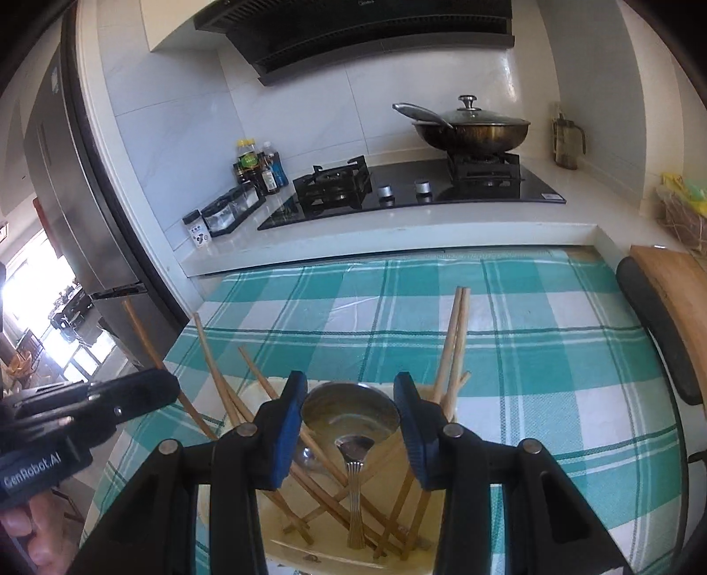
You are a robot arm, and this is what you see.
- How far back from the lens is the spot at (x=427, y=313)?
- About 38.3 centimetres
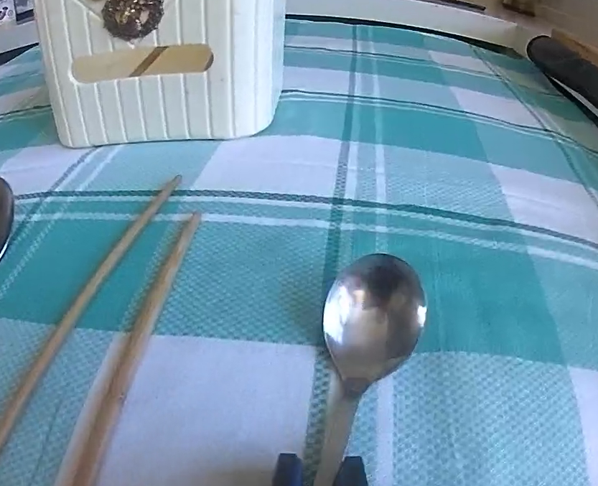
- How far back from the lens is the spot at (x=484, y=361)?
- About 15.0 centimetres
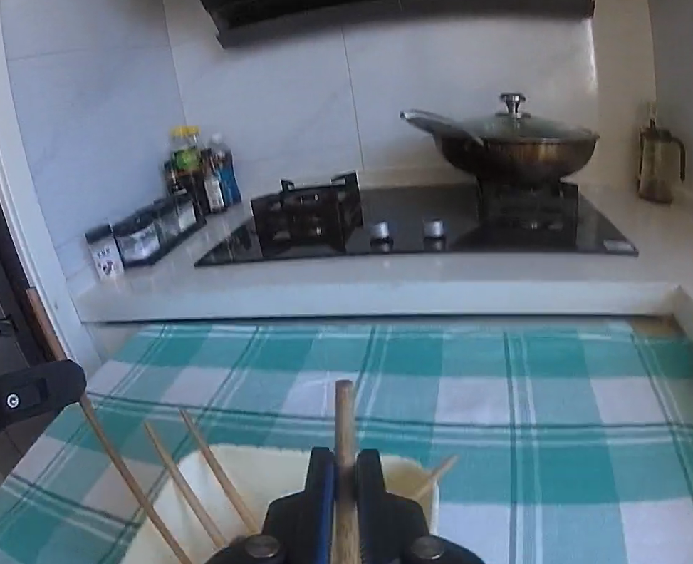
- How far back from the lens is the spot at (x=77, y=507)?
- About 35.7 centimetres
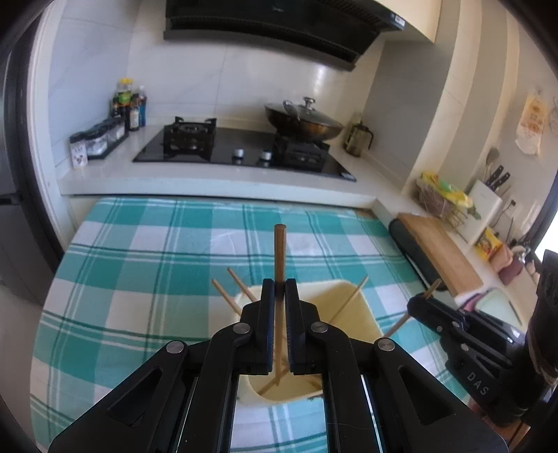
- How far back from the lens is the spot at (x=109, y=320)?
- About 24.5 centimetres
